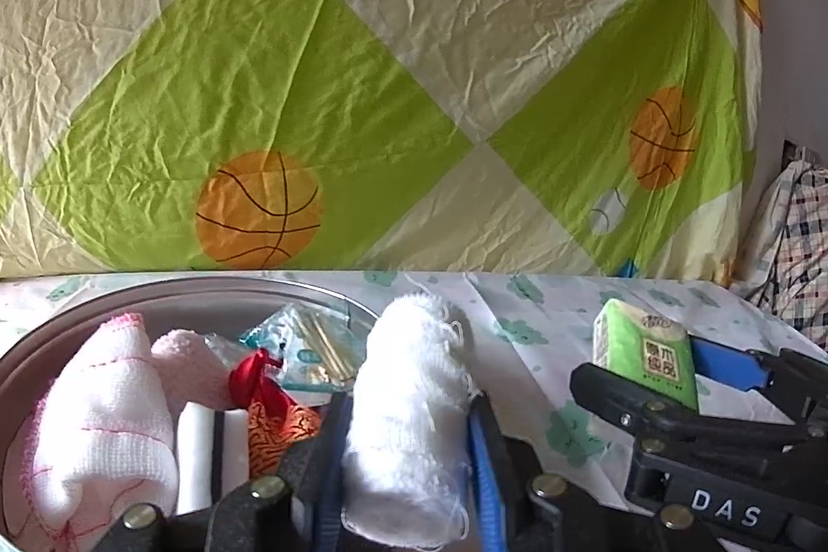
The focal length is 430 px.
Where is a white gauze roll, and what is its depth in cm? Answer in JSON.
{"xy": [406, 442], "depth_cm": 9.3}
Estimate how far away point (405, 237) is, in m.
0.524
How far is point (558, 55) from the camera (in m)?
0.429
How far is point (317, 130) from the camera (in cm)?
42.2
